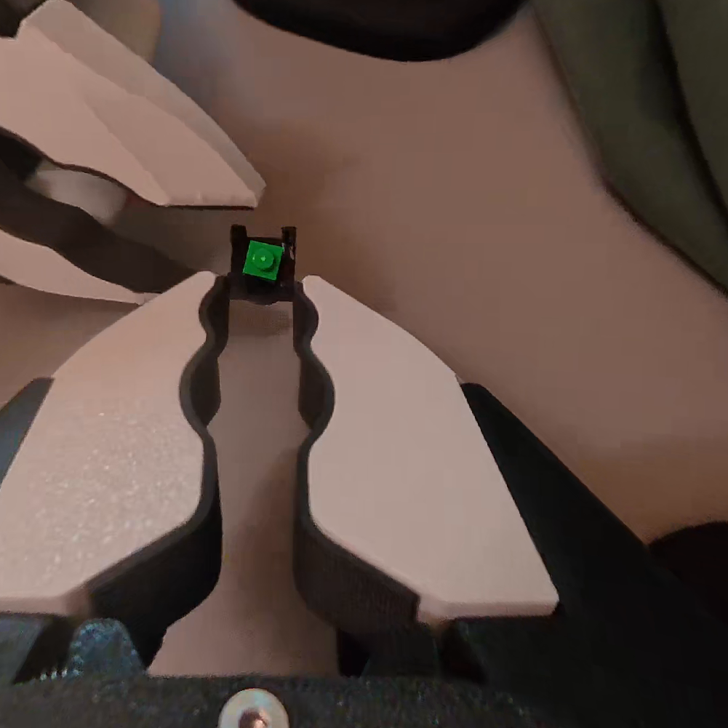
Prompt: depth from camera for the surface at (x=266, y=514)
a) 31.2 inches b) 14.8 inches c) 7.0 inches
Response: c

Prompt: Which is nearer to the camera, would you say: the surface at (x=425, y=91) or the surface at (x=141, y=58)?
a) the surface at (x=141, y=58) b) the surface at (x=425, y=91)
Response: a

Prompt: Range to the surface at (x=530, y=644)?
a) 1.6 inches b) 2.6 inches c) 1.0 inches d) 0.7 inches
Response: b

